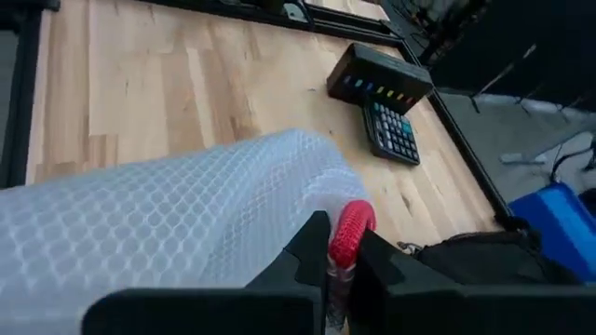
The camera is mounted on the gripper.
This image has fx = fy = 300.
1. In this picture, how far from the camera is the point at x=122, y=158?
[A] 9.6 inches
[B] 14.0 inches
B
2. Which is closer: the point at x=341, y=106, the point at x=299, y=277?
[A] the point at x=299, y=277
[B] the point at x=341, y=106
A
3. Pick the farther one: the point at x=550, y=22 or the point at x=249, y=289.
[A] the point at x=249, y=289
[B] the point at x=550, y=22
B
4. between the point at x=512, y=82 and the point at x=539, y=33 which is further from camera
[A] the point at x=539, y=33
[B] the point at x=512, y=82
B
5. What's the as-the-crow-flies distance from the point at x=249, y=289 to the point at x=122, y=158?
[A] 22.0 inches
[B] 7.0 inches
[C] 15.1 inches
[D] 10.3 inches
C
